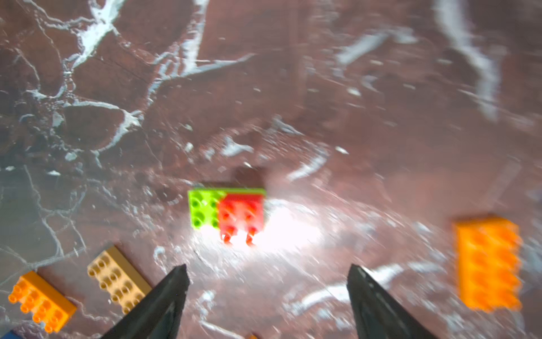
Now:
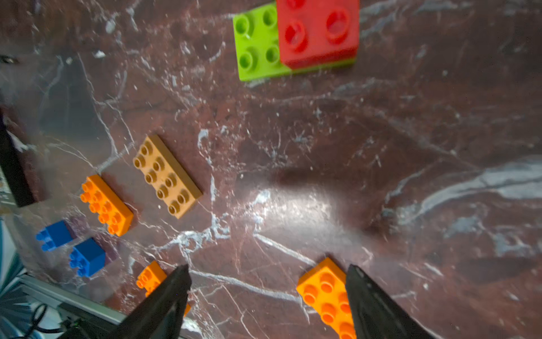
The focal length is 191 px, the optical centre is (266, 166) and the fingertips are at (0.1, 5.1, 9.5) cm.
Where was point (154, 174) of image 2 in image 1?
[109, 281]
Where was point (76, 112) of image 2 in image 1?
[11, 213]
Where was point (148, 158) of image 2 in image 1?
[105, 269]
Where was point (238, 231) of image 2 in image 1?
[187, 320]
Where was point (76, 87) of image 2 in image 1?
[15, 191]
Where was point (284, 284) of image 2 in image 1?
out of view
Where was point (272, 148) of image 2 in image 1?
[214, 264]
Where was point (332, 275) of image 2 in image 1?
out of view
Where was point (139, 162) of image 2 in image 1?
[93, 272]
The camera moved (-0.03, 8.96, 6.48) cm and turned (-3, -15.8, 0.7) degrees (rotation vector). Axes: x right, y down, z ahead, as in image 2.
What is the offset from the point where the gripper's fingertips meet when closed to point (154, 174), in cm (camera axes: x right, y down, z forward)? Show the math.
Same point in image 1: (109, 281)
Lens distortion: small, but non-square pixels can throw off triangulation
Depth ≈ 16.4 cm
Right of the camera = (x − centre x) × depth ÷ focal length = (154 − 266) × 16.4 ÷ 191 = -9.6 cm
Down from the camera = (y − centre y) × depth ÷ focal length = (174 − 166) × 16.4 ÷ 191 = 0.7 cm
Offset = (right, down, depth) − fingertips = (-9.6, 0.7, 16.4) − (0.1, 5.1, 9.5) = (-9.7, -4.4, 6.9) cm
Between the fingers? no
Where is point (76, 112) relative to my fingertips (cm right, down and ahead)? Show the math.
Same point in image 1: (11, 213)
Lens distortion: small, but non-square pixels can throw off triangulation
Depth ≈ 20.3 cm
Right of the camera ≈ -20.3 cm
Down from the camera ≈ -5.4 cm
Offset = (right, down, depth) − fingertips = (-20.3, -5.4, 20.3) − (0.1, 5.1, 9.5) = (-20.4, -10.5, 10.8) cm
Between the fingers? no
